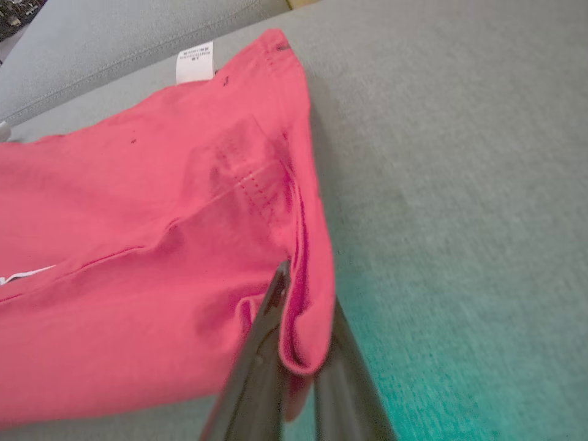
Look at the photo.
How much more distant than point column 228, row 241 is point column 414, row 116?
[A] 2.7 inches [B] 1.3 inches
[B]
Tell me the distance between point column 577, row 302 and point column 228, row 241.
[A] 5.3 inches [B] 3.0 inches
[A]
Is distance camera to point column 48, row 214 smaller than 4.1 inches?
[A] Yes [B] No
[B]
I need the actual distance from point column 414, row 116 to point column 513, row 258, not the on-screen one.
[A] 3.5 inches [B] 1.7 inches
[A]
